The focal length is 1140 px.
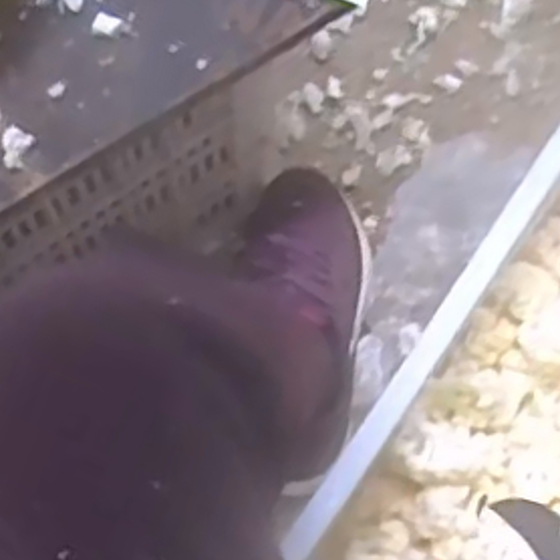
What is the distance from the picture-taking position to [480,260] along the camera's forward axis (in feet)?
2.25

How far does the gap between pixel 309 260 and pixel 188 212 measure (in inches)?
4.39

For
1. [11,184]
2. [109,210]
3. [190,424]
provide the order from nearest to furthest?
[190,424], [11,184], [109,210]

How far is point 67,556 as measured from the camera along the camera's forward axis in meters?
0.40

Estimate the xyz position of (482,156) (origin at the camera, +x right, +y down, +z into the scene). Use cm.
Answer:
(18.0, -11.0, 104.3)

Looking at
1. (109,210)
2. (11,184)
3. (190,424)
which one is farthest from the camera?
(109,210)

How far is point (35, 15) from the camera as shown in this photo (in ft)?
2.51

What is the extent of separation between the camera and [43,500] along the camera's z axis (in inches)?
16.10

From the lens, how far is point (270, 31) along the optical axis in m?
0.76

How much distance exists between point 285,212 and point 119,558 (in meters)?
0.61

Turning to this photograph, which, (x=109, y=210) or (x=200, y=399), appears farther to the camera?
(x=109, y=210)

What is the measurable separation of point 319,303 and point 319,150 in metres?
0.24

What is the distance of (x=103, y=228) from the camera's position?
2.852 feet

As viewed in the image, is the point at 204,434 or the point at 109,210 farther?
the point at 109,210

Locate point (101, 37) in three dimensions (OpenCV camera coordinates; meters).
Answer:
(-0.118, -0.160, 0.761)

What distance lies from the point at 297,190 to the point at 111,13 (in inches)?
10.90

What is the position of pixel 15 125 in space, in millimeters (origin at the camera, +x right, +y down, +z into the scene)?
(-169, -98, 724)

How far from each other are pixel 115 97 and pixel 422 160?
38.7 cm

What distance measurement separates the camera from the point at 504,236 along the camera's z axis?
0.69 meters

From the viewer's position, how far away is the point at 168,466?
0.41 m

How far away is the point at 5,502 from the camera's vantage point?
41.4cm

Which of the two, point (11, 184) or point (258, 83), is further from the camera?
point (258, 83)

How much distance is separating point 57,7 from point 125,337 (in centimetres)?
40.8
